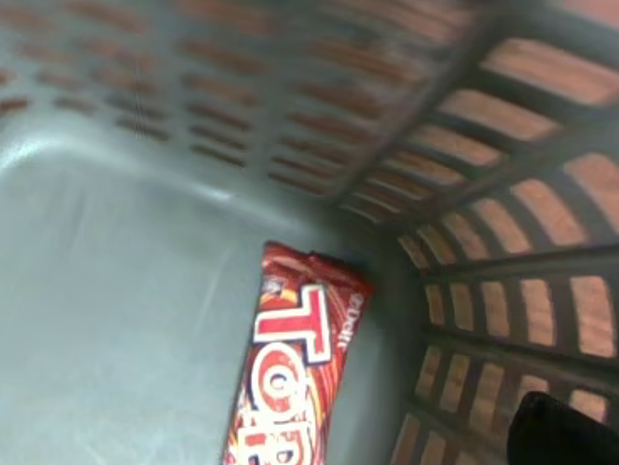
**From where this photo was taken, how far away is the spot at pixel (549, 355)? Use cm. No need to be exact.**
The spot at pixel (549, 355) sits about 18 centimeters away.

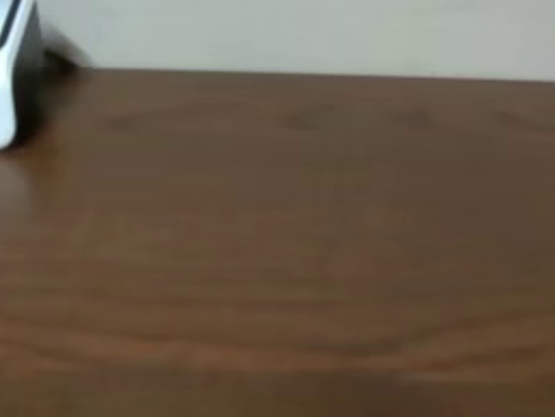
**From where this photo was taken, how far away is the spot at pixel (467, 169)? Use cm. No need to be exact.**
The spot at pixel (467, 169) sits about 48 centimeters away.

